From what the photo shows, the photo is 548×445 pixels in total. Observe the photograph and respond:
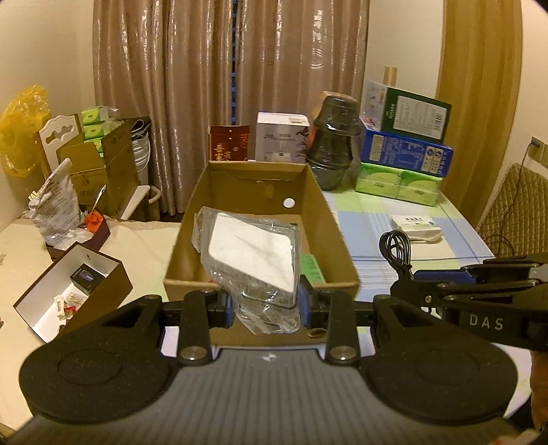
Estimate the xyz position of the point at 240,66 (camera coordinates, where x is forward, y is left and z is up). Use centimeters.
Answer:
(136.7, 17.7, 92.6)

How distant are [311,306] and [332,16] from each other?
170.0 centimetres

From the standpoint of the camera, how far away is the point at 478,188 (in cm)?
90.9

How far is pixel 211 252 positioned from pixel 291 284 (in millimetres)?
47

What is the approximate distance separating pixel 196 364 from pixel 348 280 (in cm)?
27.2

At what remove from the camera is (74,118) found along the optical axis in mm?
1078

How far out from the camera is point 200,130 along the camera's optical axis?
160.9 centimetres

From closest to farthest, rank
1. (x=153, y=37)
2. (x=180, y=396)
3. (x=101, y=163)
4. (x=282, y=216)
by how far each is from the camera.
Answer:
(x=180, y=396), (x=282, y=216), (x=101, y=163), (x=153, y=37)

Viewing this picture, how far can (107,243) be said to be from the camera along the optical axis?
0.87m

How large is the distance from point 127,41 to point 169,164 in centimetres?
95.7

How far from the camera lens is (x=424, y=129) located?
586 mm

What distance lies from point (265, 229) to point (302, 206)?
442 mm

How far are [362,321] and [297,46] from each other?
165.1cm

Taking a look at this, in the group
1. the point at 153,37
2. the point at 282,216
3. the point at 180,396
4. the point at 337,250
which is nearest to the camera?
the point at 180,396

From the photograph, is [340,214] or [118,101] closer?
[340,214]

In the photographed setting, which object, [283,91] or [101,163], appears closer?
[101,163]

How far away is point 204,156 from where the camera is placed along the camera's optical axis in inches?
67.42

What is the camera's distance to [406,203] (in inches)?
27.35

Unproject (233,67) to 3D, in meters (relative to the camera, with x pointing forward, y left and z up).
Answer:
(1.409, 0.232, 0.943)

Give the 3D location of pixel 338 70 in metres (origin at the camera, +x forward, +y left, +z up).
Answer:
(1.388, -0.437, 0.933)

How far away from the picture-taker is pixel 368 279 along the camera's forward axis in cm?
44.8

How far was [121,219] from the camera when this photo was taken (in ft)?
3.29

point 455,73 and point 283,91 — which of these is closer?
point 455,73
